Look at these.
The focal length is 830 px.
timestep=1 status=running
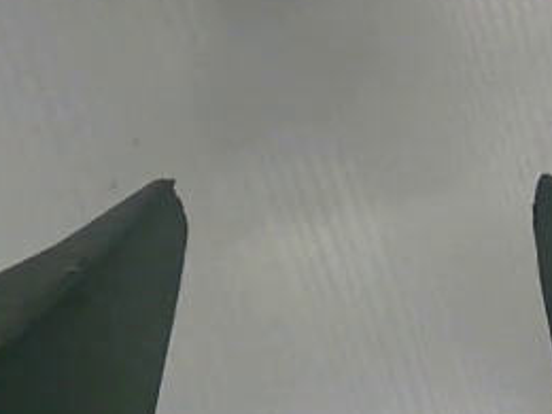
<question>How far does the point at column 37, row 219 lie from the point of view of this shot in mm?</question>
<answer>The point at column 37, row 219 is at a depth of 272 millimetres.</answer>
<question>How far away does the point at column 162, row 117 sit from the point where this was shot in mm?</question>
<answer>The estimated depth of the point at column 162, row 117 from the camera is 257 millimetres.</answer>
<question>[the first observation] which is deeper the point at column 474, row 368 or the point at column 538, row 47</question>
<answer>Given the point at column 474, row 368 and the point at column 538, row 47, the farther one from the lens is the point at column 474, row 368.</answer>
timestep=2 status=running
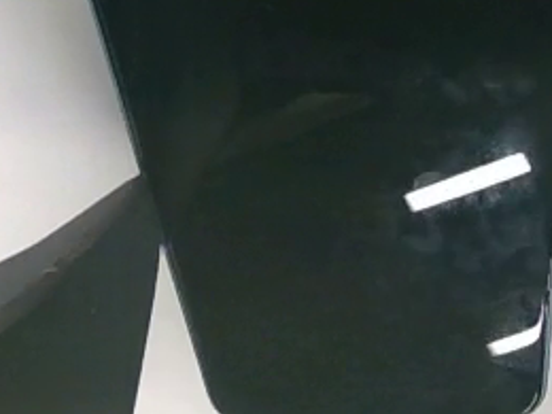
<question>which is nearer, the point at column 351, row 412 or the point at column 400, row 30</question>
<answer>Depth-wise, of the point at column 351, row 412 and the point at column 400, row 30, the nearer is the point at column 400, row 30.</answer>
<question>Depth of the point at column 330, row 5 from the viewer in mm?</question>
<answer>Measured from the camera, the point at column 330, row 5 is 122 millimetres away.</answer>
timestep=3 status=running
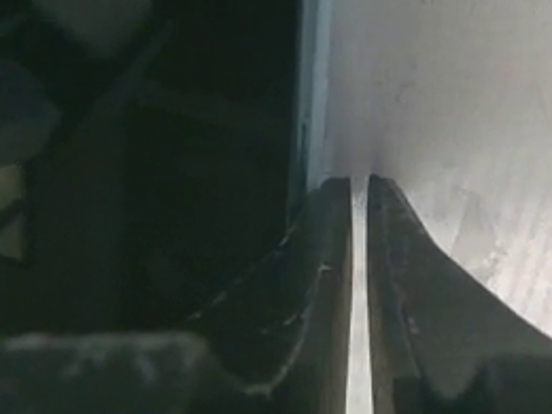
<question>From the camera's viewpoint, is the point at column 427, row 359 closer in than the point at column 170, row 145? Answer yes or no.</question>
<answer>yes</answer>
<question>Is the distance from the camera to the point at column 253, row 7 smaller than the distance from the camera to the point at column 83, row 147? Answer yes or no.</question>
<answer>yes</answer>
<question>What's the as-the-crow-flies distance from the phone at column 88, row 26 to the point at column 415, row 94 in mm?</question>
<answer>A straight line from the phone at column 88, row 26 to the point at column 415, row 94 would be 55 millimetres long.</answer>
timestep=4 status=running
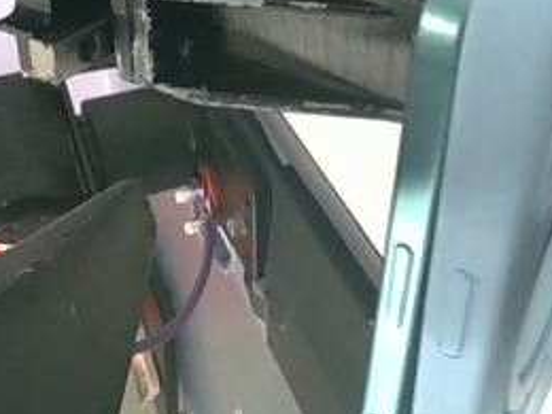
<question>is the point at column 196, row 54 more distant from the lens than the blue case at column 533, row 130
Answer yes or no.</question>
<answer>yes</answer>
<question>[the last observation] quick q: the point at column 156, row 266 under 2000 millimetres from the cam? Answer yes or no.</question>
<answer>yes</answer>
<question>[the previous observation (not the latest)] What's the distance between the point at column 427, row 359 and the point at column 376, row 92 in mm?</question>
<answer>distance from the point at column 427, row 359 to the point at column 376, row 92 is roughly 77 millimetres</answer>
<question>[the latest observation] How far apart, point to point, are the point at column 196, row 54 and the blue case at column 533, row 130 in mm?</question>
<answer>distance from the point at column 196, row 54 to the blue case at column 533, row 130 is roughly 96 millimetres</answer>
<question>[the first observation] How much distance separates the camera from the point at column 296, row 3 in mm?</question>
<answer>Relative to the camera, the point at column 296, row 3 sits at a depth of 242 millimetres.</answer>
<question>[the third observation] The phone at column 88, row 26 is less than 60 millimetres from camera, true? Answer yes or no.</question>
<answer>no</answer>
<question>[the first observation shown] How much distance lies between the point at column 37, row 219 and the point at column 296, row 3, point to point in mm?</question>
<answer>Between the point at column 37, row 219 and the point at column 296, row 3, the distance is 107 millimetres.</answer>
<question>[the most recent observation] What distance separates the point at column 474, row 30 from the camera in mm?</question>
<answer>The point at column 474, row 30 appears at a camera distance of 107 millimetres.</answer>
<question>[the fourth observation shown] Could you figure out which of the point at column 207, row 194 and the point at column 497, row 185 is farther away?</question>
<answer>Of the point at column 207, row 194 and the point at column 497, row 185, the more distant from the viewpoint is the point at column 207, row 194.</answer>
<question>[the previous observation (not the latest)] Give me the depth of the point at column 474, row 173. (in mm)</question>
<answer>The distance from the camera to the point at column 474, row 173 is 147 millimetres.</answer>
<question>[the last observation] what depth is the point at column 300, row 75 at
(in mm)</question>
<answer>The camera is separated from the point at column 300, row 75 by 181 millimetres.</answer>
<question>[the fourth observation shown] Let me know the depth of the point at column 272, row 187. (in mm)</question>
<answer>The point at column 272, row 187 has a depth from the camera of 405 millimetres.</answer>
